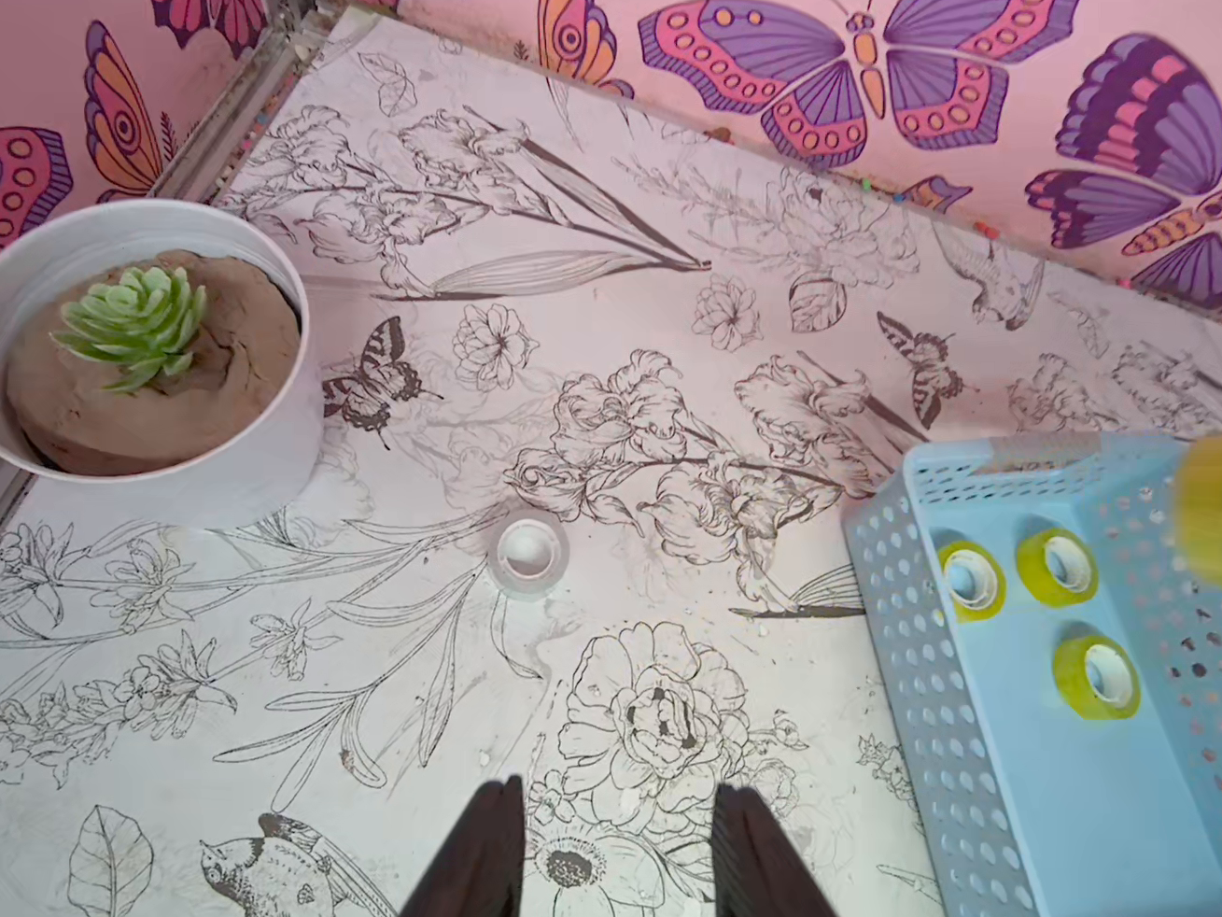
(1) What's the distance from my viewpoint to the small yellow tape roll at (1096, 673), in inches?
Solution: about 16.3 in
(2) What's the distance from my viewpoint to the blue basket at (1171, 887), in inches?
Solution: about 14.6 in
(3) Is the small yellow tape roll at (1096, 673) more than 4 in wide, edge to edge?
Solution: no
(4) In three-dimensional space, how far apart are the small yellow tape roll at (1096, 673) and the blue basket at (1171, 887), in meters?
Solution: about 0.114 m
